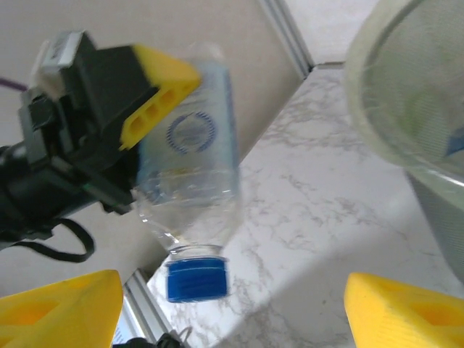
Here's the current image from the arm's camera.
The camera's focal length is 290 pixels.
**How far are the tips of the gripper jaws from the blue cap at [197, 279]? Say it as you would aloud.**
five centimetres

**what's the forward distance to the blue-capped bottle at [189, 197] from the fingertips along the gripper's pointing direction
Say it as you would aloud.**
six centimetres

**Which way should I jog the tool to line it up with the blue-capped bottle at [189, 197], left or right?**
left

